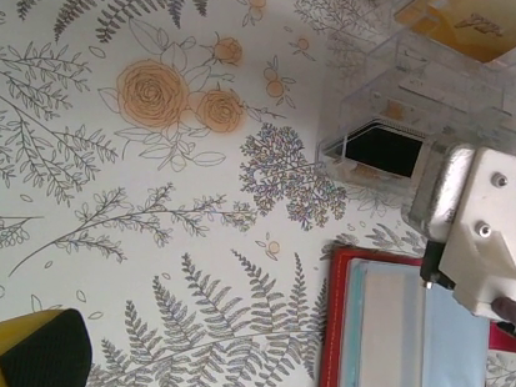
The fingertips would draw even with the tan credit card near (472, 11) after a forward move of 0.215 metres.
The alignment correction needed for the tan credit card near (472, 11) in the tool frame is 0.088 metres to the right and 0.023 metres up.
